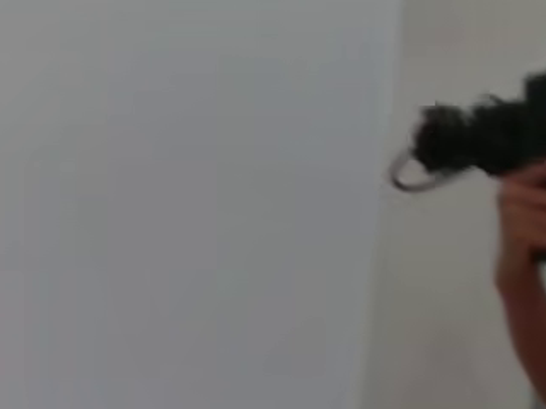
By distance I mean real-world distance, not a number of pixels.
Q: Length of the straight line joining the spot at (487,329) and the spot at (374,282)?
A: Around 115.5 cm.
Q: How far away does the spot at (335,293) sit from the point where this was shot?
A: Around 79.0 cm.
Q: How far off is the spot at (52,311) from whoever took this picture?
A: Around 77.6 cm.
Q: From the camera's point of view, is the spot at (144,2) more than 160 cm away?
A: No.
